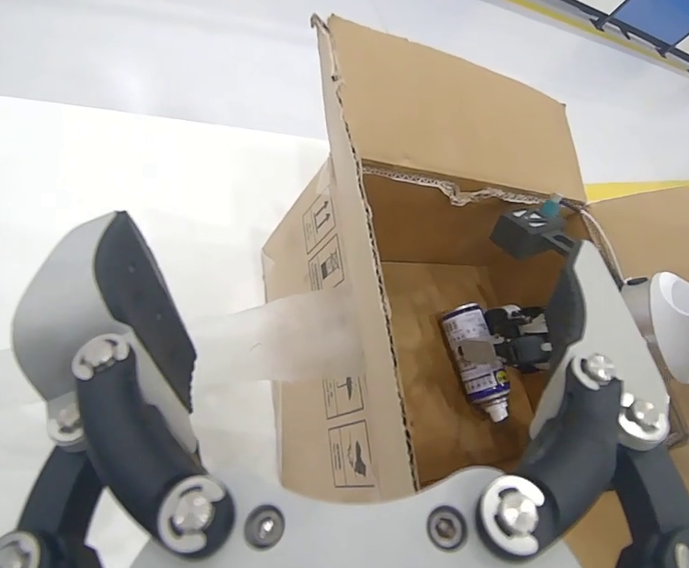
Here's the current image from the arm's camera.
Q: Report the depth value at the can at (478, 368).
[A] 289 mm
[B] 424 mm
A: B
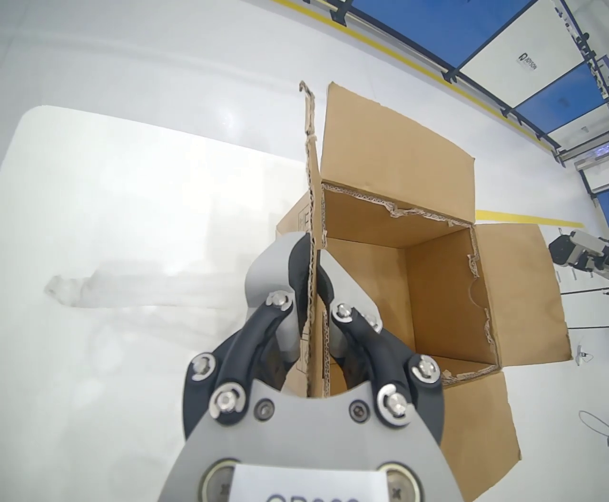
Q: Report the depth value at the spot at pixel (135, 236).
[A] 301 mm
[B] 193 mm
A: A
